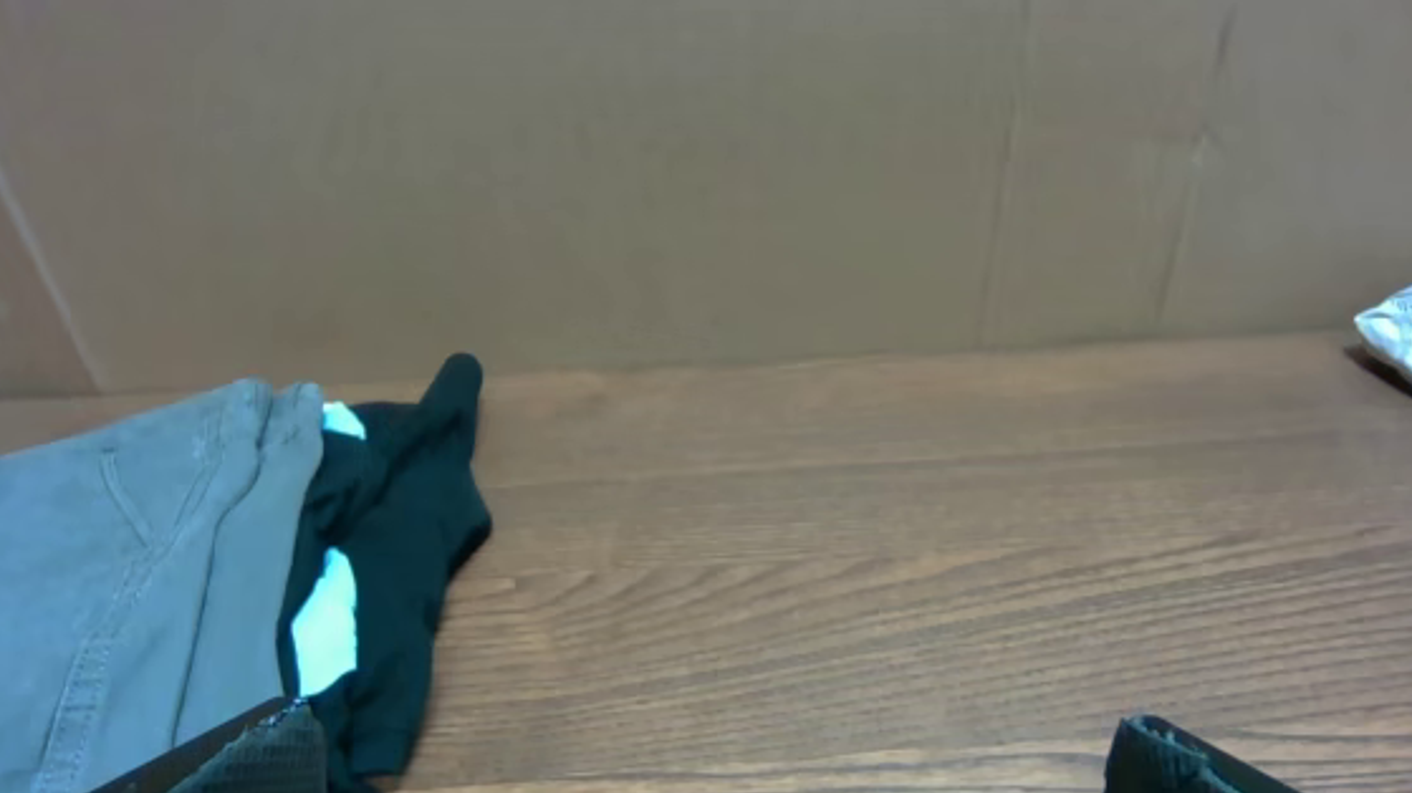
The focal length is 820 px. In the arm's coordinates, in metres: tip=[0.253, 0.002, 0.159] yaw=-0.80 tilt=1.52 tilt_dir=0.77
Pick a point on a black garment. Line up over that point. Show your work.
Black garment: pixel (395, 508)
Where the gripper would land: below the image
Gap right in the image: about -0.163 m
Gap up in the image: about 0.274 m
Image right, in the arm's axes = (cos(yaw), sin(yaw)) = (cos(-0.80), sin(-0.80)) = (0.697, -0.717)
Image up, in the arm's axes = (-sin(yaw), cos(yaw)) = (0.717, 0.697)
Move = gap right * image right + gap up * image up = -0.163 * (0.697, -0.717) + 0.274 * (0.717, 0.697) = (0.083, 0.308) m
Goal = tip + move = (0.253, 0.002) + (0.083, 0.308) = (0.336, 0.310) m
Length of the move = sqrt(0.083^2 + 0.308^2) = 0.319 m
Already lined up (within 0.02 m)? 0.319 >= 0.02, so no
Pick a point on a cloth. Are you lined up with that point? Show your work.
Cloth: pixel (97, 541)
Where the gripper would land: below the image
Gap right in the image: about -0.278 m
Gap up in the image: about 0.228 m
Image right, in the arm's axes = (cos(yaw), sin(yaw)) = (cos(-0.80), sin(-0.80)) = (0.697, -0.717)
Image up, in the arm's axes = (-sin(yaw), cos(yaw)) = (0.717, 0.697)
Move = gap right * image right + gap up * image up = -0.278 * (0.697, -0.717) + 0.228 * (0.717, 0.697) = (-0.030, 0.358) m
Goal = tip + move = (0.253, 0.002) + (-0.030, 0.358) = (0.223, 0.360) m
Length of the move = sqrt((-0.030)^2 + 0.358^2) = 0.359 m
Lined up (within 0.02 m)? 0.359 >= 0.02, so no
